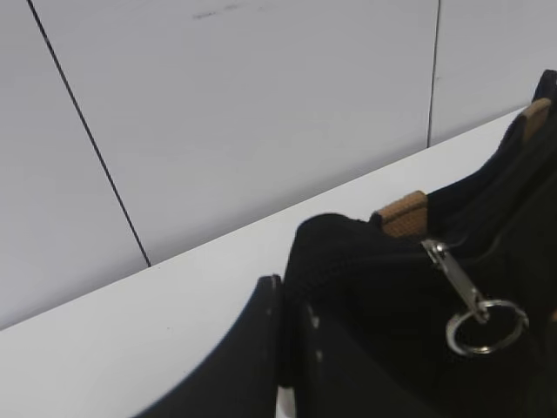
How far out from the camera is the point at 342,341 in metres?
0.084

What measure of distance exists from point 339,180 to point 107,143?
0.282 meters

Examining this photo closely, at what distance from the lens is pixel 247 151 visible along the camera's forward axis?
457 mm

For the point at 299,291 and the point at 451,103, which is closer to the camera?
the point at 299,291

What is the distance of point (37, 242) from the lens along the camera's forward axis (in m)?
0.397

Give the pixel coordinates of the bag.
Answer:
[383, 349]

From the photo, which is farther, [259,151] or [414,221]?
[259,151]

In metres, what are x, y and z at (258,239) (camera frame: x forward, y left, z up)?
(0.452, 0.021, -0.047)

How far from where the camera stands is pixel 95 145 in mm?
380

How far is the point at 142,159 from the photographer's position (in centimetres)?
40.5

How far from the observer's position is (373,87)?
19.48 inches

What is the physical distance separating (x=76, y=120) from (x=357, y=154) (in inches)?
12.57

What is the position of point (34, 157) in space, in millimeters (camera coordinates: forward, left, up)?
(361, 204, 31)

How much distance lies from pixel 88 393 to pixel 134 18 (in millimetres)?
296

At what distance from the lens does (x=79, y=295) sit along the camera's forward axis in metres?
0.448

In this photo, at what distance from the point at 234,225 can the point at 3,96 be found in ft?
0.839

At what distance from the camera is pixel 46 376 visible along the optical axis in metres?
0.349
